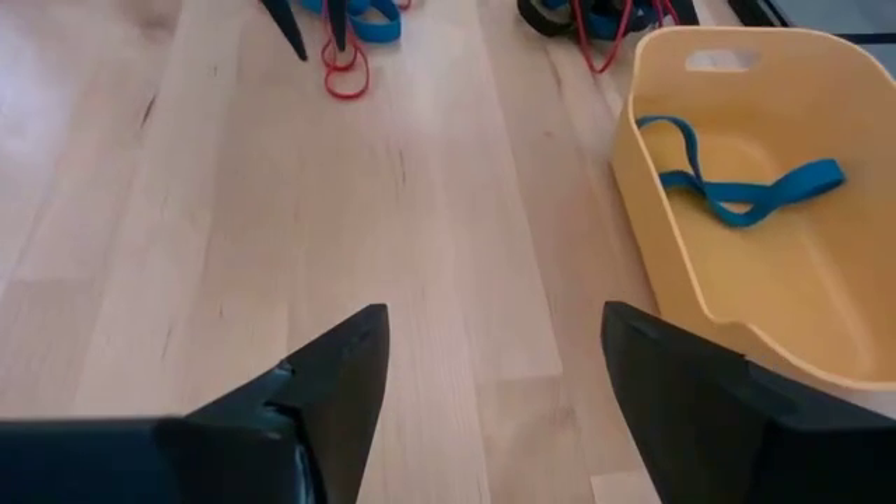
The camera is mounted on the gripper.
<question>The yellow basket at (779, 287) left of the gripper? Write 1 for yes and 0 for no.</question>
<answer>0</answer>
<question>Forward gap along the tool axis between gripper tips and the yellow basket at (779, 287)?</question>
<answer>The approach-axis offset between the TCP and the yellow basket at (779, 287) is 148 millimetres.</answer>
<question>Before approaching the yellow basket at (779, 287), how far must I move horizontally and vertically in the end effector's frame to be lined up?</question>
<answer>To center the yellow basket at (779, 287) on the tool axis, the gripper moves 187 millimetres to the right and 59 millimetres down.</answer>
